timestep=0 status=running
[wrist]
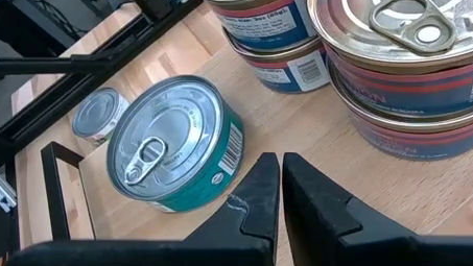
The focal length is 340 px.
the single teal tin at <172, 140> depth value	0.206 m.
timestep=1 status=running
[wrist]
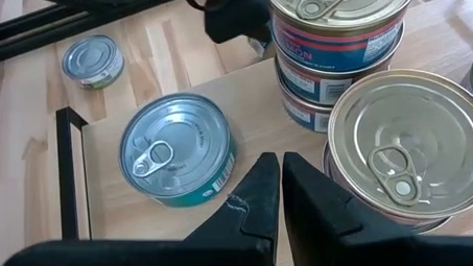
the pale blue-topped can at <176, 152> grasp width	0.090 m.
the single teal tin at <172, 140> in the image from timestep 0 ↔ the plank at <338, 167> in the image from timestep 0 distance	0.099 m.
